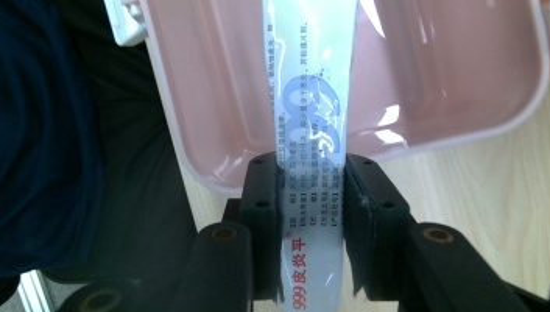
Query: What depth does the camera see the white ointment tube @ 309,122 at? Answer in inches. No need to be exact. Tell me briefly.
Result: 4 inches.
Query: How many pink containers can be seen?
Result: One
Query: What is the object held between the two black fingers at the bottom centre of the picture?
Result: A white tube with printed text
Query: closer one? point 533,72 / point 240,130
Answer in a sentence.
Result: Point 533,72 is closest.
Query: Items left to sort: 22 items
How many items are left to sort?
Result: 22 items
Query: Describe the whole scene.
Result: A black gripper holds a pale, printed tube with red lettering near its lower end. Behind it, a shiny pink plastic container rests on a light wood surface. Dark fabric fills much of the left side.
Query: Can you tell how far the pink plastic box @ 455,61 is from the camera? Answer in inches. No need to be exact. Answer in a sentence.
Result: I'd estimate 9 inches.
